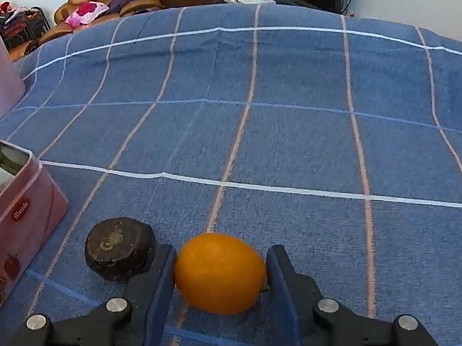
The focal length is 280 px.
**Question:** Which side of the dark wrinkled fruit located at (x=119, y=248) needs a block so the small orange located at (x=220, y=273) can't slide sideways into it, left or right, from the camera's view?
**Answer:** right

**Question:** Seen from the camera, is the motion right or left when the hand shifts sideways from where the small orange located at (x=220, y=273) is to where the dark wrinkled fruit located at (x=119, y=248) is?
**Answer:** left

